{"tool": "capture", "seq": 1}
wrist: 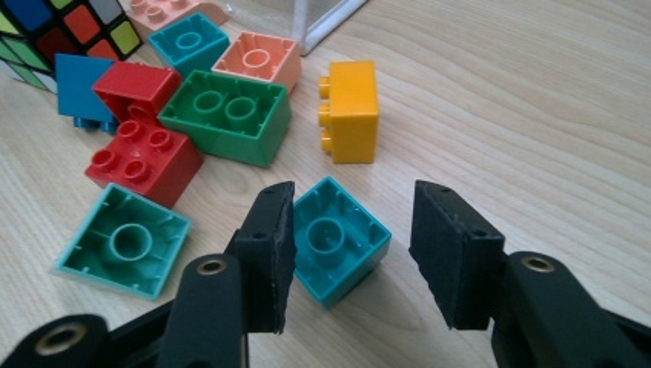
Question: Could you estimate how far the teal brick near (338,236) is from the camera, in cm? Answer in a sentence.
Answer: The z-distance from the camera to the teal brick near (338,236) is 11.8 cm.

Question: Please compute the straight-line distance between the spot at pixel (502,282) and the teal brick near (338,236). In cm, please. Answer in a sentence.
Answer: The Euclidean distance from the spot at pixel (502,282) to the teal brick near (338,236) measures 6.0 cm.

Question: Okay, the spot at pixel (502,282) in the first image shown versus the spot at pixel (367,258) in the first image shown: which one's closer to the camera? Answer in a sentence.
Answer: Depth-wise, of the spot at pixel (502,282) in the first image shown and the spot at pixel (367,258) in the first image shown, the nearer is the spot at pixel (502,282) in the first image shown.

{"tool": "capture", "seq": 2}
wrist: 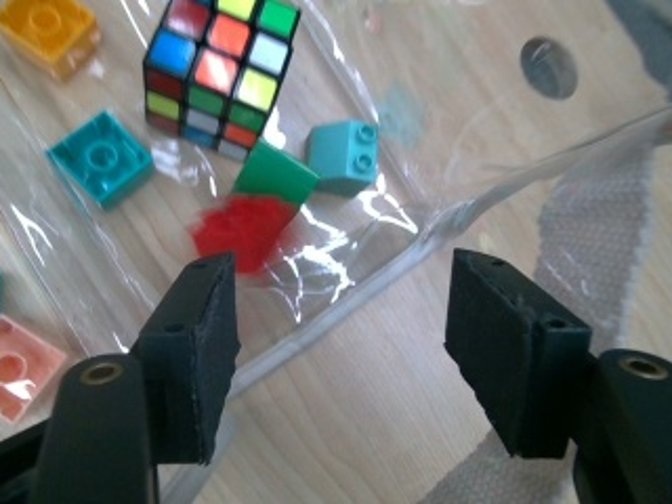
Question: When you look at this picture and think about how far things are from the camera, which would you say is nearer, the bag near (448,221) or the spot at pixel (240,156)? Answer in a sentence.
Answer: Out of the bag near (448,221) and the spot at pixel (240,156), closest to the camera is the spot at pixel (240,156).

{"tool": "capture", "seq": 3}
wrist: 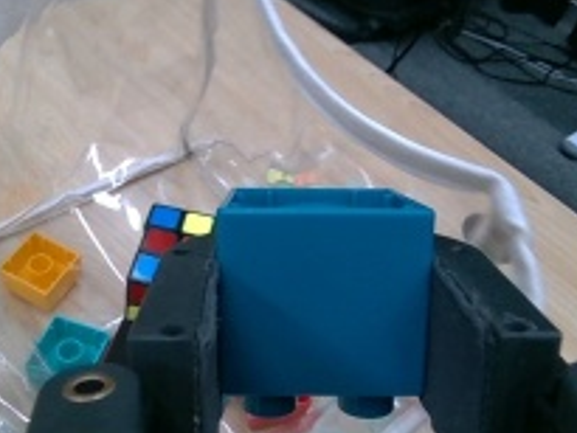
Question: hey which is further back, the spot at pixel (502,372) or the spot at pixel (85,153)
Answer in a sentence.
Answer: Given the spot at pixel (502,372) and the spot at pixel (85,153), the farther one from the lens is the spot at pixel (85,153).

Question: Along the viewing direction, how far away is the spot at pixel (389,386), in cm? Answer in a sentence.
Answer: Relative to the camera, the spot at pixel (389,386) sits at a depth of 9.0 cm.

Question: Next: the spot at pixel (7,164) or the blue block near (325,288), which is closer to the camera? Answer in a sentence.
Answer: Looking at the spot at pixel (7,164) and the blue block near (325,288), the camera sits closer to the blue block near (325,288).

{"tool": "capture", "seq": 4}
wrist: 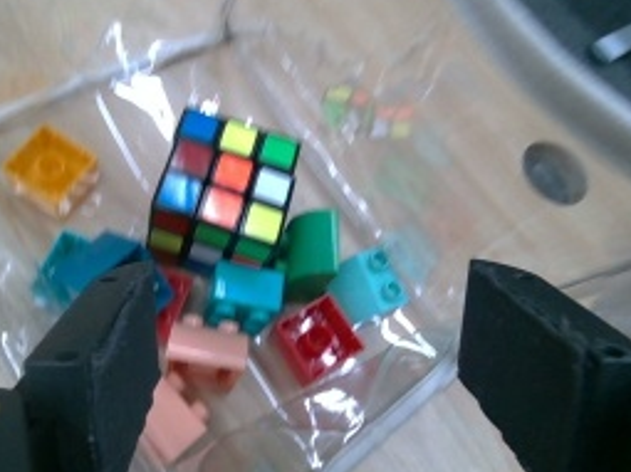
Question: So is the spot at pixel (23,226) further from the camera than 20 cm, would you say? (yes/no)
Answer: Yes.

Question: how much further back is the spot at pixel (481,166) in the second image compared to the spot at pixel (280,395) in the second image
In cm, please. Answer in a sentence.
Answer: Depth-wise, the spot at pixel (481,166) in the second image exceeds the spot at pixel (280,395) in the second image by 6.6 cm.

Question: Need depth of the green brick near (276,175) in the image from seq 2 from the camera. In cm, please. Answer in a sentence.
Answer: The image puts the green brick near (276,175) in the image from seq 2 at a depth of 21.4 cm.

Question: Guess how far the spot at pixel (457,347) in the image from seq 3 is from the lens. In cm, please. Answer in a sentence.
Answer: The distance between the lens and the spot at pixel (457,347) in the image from seq 3 is 7.9 cm.

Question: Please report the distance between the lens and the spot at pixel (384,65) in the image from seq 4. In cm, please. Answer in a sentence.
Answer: From the lens, the spot at pixel (384,65) in the image from seq 4 is about 36.7 cm away.

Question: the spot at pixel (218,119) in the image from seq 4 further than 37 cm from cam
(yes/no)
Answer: No.

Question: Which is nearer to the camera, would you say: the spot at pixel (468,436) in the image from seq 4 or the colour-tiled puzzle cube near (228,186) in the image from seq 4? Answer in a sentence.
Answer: In the comparison between the spot at pixel (468,436) in the image from seq 4 and the colour-tiled puzzle cube near (228,186) in the image from seq 4, the closer to the camera is the colour-tiled puzzle cube near (228,186) in the image from seq 4.

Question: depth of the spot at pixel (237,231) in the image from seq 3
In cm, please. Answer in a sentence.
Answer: The distance between the lens and the spot at pixel (237,231) in the image from seq 3 is 8.9 cm.

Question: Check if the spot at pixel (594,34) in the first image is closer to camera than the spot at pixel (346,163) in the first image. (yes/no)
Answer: No.

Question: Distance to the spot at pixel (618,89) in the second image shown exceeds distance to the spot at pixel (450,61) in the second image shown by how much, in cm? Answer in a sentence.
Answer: The extra depth of the spot at pixel (618,89) in the second image shown over the spot at pixel (450,61) in the second image shown is 4.7 cm.

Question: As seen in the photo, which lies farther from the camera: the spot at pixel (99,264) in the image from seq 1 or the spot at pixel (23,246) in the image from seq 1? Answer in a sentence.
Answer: Seen from the camera, of the spot at pixel (99,264) in the image from seq 1 and the spot at pixel (23,246) in the image from seq 1 the further one is the spot at pixel (23,246) in the image from seq 1.

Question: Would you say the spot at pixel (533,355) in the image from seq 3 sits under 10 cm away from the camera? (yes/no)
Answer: Yes.

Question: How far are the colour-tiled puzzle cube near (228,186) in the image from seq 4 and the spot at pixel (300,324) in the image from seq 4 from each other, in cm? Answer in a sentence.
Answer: As the crow flies, the colour-tiled puzzle cube near (228,186) in the image from seq 4 to the spot at pixel (300,324) in the image from seq 4 is 7.6 cm.

